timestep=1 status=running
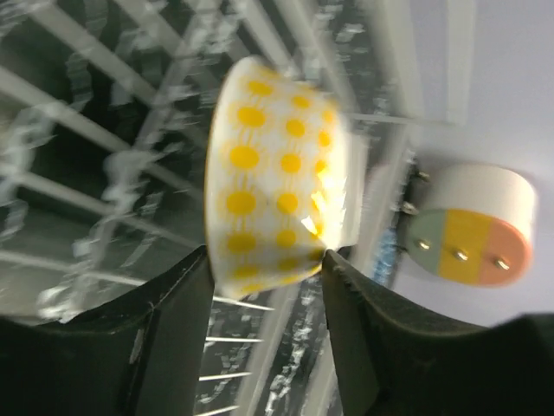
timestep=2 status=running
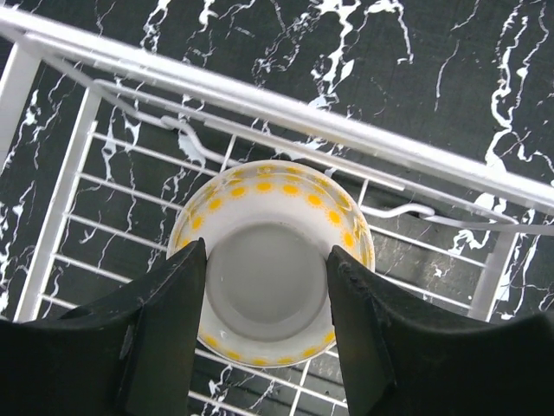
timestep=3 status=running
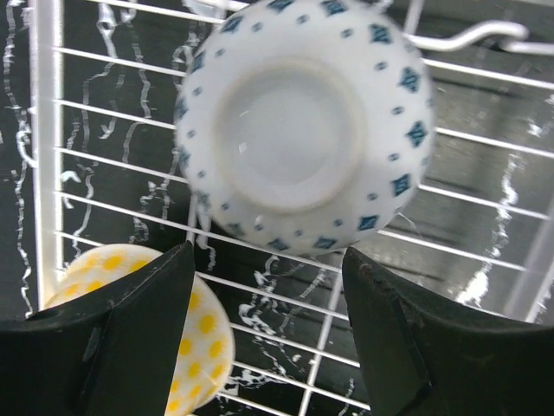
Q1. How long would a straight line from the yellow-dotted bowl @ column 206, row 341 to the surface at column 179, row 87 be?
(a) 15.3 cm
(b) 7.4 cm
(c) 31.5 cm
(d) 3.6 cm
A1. a

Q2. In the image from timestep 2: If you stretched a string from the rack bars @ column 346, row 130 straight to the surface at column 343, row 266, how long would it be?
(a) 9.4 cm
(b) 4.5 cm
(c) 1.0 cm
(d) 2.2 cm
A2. b

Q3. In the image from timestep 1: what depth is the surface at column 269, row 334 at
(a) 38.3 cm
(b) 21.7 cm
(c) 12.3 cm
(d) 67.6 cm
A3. a

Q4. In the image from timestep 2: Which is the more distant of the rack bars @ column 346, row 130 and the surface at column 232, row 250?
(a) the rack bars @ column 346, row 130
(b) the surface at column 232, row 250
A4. b

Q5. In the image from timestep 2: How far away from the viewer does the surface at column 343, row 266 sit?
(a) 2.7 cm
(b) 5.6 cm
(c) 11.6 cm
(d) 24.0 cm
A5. c

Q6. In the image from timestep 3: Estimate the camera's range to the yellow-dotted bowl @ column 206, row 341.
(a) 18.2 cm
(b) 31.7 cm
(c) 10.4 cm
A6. a

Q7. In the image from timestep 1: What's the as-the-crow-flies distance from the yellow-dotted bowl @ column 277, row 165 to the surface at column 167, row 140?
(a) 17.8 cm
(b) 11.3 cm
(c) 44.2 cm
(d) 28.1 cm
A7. b

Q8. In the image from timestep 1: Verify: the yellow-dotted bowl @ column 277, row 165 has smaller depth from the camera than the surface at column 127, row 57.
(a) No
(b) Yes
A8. b

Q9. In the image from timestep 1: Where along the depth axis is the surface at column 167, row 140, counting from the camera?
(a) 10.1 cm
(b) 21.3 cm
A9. b

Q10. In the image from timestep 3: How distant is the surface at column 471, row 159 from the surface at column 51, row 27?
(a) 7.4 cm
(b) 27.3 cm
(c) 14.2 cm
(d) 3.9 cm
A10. b

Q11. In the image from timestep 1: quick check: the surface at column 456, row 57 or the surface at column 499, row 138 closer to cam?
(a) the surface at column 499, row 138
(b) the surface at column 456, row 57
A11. b

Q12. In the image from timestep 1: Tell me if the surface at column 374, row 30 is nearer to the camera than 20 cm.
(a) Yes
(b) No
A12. b

